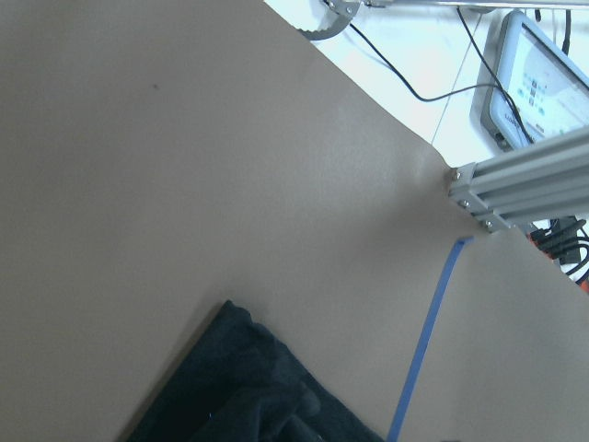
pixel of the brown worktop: (185, 166)
